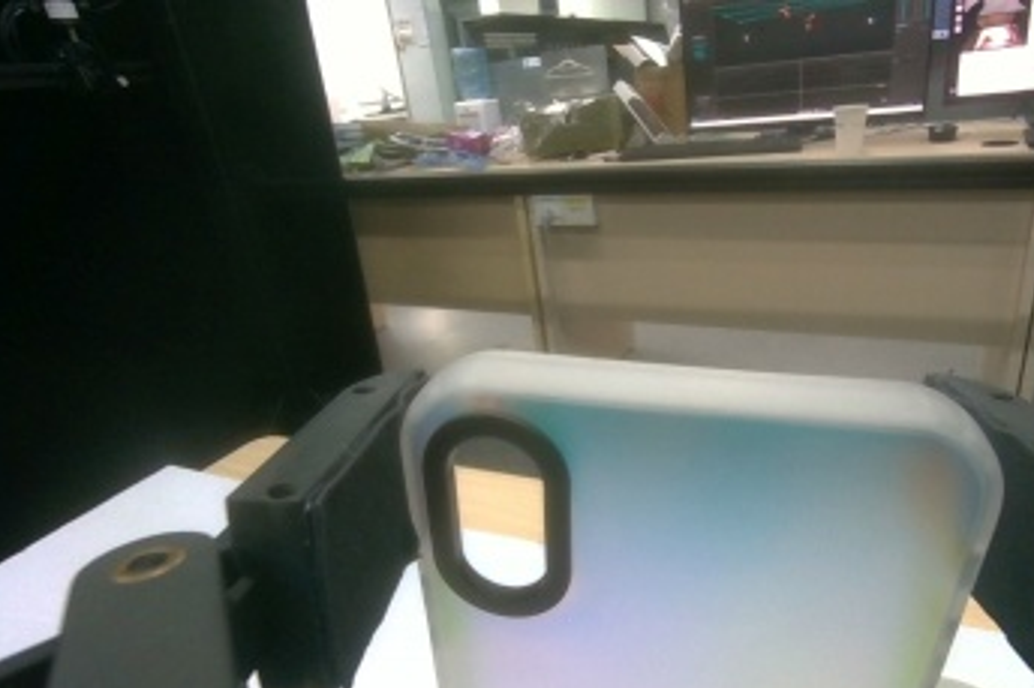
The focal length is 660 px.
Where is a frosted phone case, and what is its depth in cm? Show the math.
Location: (770, 503)
Edge pixels: (422, 536), (987, 536)
Apparent size = 987 - 422 = 565 px
True size ≈ 6.9 cm
Depth = focal length · true size / apparent size = 660 · 6.9 / 565 = 8.1 cm
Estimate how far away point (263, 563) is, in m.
0.070
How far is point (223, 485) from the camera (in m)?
0.562
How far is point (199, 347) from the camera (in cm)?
136.6
